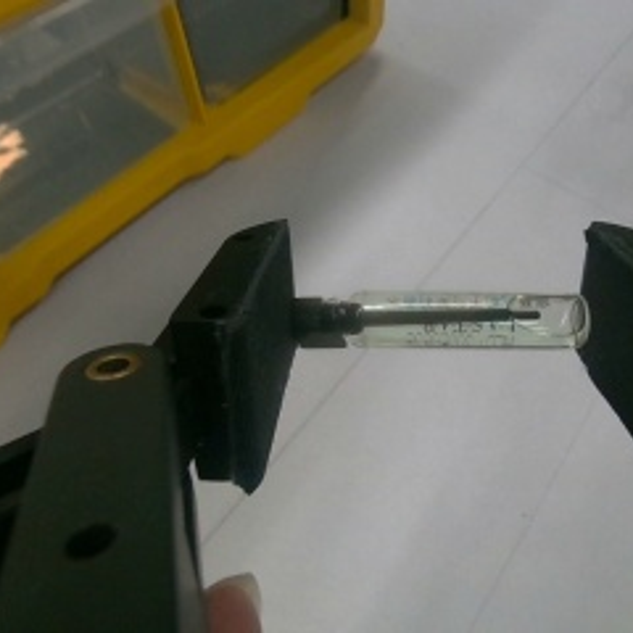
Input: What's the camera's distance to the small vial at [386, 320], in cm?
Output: Looks like 9.2 centimeters.
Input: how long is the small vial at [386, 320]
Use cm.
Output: I make the small vial at [386, 320] about 4.3 centimeters.
